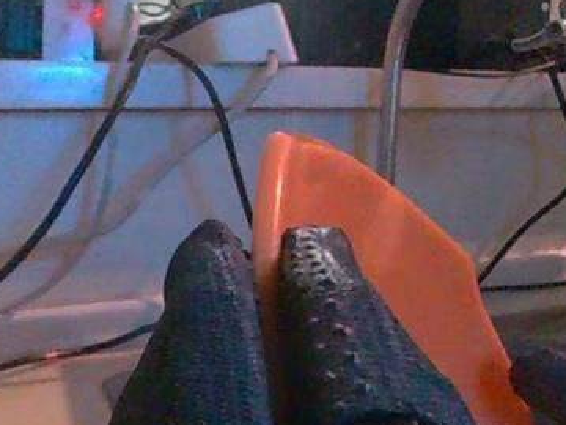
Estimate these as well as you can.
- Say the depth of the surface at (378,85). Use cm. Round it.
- About 60 centimetres.
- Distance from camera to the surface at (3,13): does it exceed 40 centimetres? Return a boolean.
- True
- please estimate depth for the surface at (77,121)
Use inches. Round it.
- About 20 inches.
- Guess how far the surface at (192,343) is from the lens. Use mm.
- About 66 millimetres.
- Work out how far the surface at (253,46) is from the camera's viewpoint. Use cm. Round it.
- About 52 centimetres.
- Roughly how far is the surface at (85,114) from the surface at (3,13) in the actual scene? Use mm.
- About 117 millimetres.
